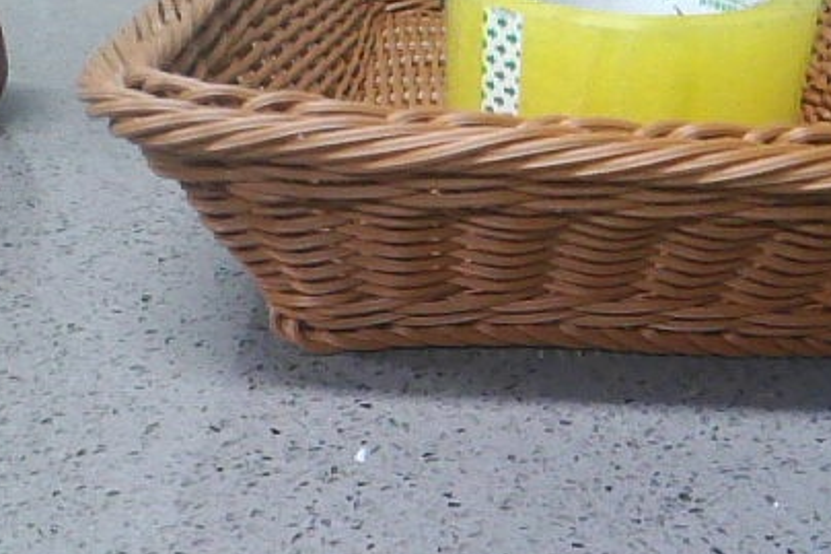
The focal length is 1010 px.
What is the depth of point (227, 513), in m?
0.199
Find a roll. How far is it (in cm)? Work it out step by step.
Position in the image: (696, 42)
Edges: (447, 32), (811, 45)
Apparent size = √((811 − 447)² + (45 − 32)²) = 364 px
Real size ≈ 10.3 cm
Distance from the camera = focal length × real size / apparent size = 1010 × 10.3 / 364 = 28.6 cm
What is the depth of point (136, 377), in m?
0.237
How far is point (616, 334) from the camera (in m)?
0.246
